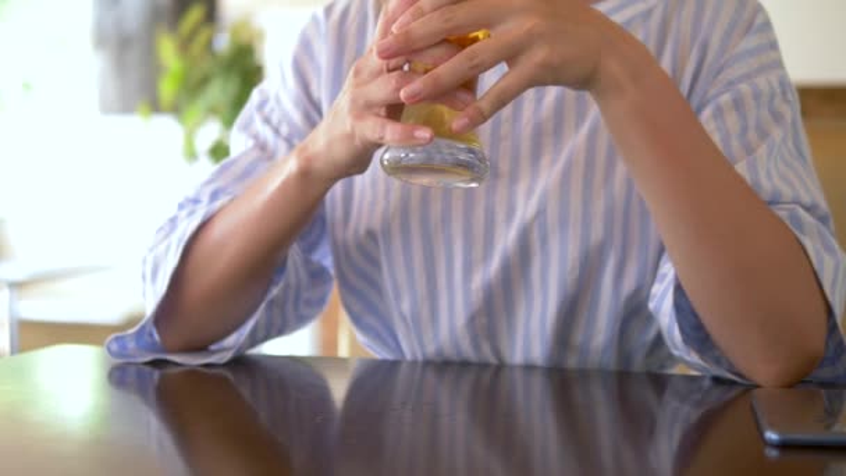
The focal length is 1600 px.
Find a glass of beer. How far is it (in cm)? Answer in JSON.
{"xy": [444, 145], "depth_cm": 110.5}
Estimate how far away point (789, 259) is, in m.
1.158
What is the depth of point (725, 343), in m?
1.174
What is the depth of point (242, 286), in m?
1.281
